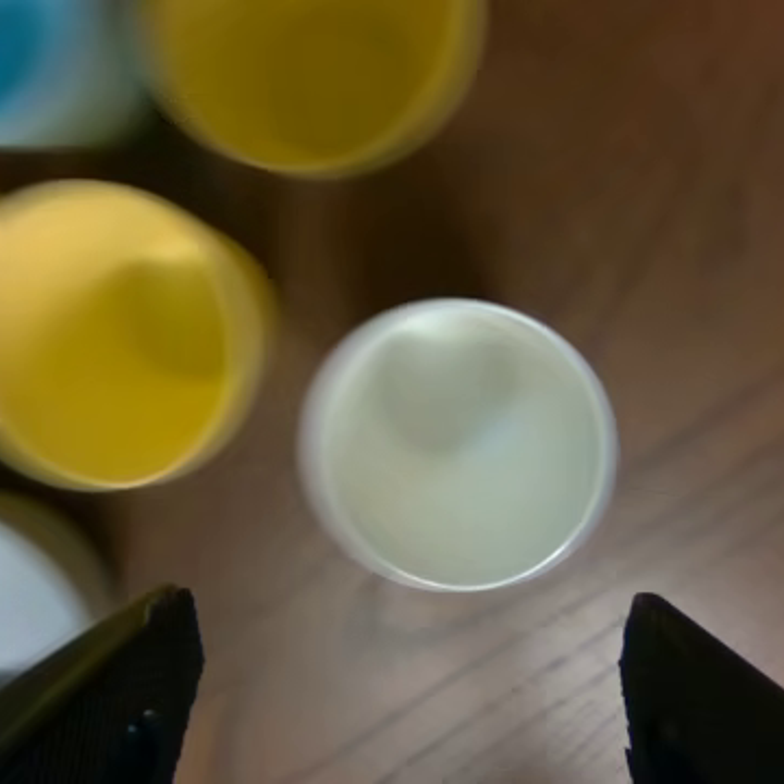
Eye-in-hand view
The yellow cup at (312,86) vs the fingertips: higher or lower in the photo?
higher
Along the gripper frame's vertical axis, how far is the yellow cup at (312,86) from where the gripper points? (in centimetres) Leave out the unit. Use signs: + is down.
-6.6
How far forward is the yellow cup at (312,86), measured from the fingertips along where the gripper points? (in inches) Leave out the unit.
7.3
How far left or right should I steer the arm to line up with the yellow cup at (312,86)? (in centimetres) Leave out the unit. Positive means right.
-3.1
